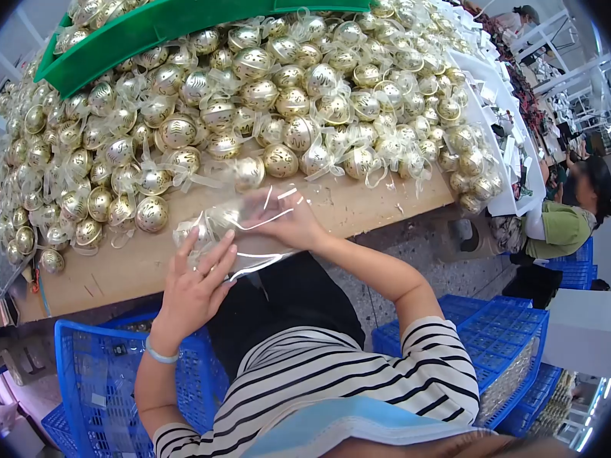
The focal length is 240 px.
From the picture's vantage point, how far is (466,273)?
4.571 ft

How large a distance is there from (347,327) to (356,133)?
17.50 inches

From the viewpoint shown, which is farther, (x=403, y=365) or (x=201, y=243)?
(x=201, y=243)

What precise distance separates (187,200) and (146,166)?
0.094 metres

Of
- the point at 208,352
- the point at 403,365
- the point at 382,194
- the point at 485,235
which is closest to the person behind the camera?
the point at 403,365

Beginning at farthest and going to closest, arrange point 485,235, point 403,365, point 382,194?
1. point 485,235
2. point 382,194
3. point 403,365

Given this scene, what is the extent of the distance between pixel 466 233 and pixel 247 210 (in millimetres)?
1651

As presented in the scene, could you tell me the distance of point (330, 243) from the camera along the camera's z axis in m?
0.335

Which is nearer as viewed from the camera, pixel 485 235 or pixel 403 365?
pixel 403 365

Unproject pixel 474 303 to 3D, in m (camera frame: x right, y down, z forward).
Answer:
(0.998, 0.431, 1.064)

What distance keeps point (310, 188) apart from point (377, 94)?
209 millimetres

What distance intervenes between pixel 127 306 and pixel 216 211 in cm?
110.1

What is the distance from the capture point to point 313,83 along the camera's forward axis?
0.978 feet

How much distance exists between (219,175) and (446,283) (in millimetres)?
1537

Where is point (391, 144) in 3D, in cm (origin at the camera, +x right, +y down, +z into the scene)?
(15.6, -15.3, 38.4)

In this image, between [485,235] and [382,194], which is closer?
[382,194]

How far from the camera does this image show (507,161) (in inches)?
17.61

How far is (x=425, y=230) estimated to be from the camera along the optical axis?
130.8cm

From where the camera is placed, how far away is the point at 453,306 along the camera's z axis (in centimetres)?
116.3

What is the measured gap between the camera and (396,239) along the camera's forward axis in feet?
4.198

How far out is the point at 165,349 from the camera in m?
0.261

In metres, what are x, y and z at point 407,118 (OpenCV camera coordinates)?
(0.215, -0.231, 0.418)

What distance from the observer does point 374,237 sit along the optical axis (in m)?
1.280
